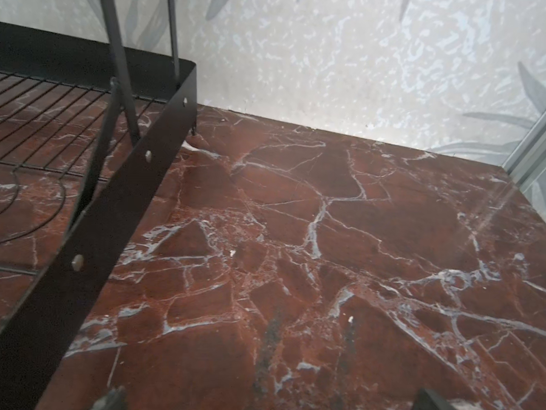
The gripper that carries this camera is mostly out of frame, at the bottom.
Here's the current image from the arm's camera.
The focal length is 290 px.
By how much, and which way, is the rack at (99, 219) off to the side of the gripper?
(a) 10 cm to the left (b) 10 cm to the right
Answer: (a) 10 cm to the left
I want to point straight at the rack at (99, 219). In my camera view, up or down?
(a) up (b) down
Answer: (a) up
For this image, determine the depth of the rack at (99, 219).
(a) 10 cm (b) 6 cm (c) 16 cm
Answer: (c) 16 cm
